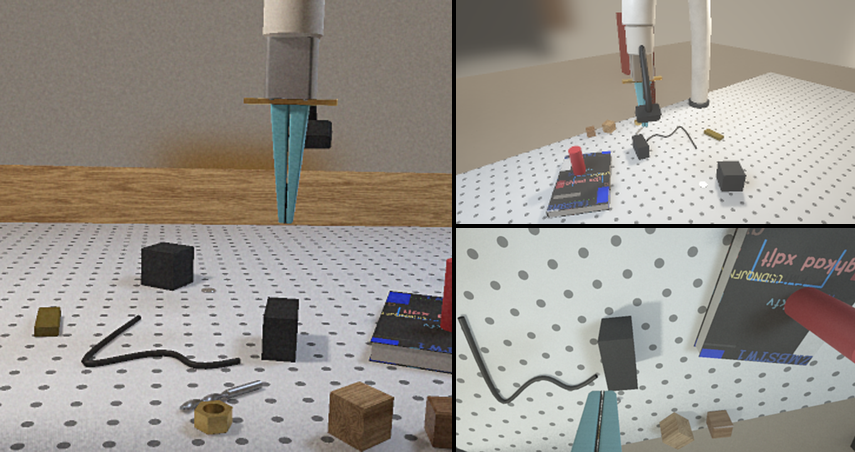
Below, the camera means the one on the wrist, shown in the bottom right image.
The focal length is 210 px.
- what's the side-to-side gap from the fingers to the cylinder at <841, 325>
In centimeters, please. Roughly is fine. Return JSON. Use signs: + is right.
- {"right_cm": 17}
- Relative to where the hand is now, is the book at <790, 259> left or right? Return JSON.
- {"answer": "right"}
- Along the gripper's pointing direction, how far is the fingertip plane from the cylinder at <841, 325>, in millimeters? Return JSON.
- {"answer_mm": 46}
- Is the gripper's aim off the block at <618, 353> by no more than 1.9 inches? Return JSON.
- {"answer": true}
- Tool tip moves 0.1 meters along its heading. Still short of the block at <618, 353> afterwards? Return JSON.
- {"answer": false}
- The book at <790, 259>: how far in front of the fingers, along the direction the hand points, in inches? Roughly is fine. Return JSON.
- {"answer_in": 4}
